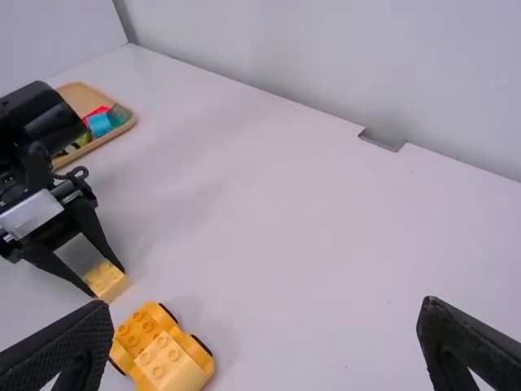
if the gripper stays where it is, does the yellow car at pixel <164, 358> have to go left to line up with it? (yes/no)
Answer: No
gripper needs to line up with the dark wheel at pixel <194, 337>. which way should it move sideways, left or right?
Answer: Left
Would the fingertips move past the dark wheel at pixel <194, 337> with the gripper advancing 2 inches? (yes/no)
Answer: No
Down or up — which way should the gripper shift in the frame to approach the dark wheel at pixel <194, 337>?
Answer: Down
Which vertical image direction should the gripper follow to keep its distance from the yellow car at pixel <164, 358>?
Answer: Up
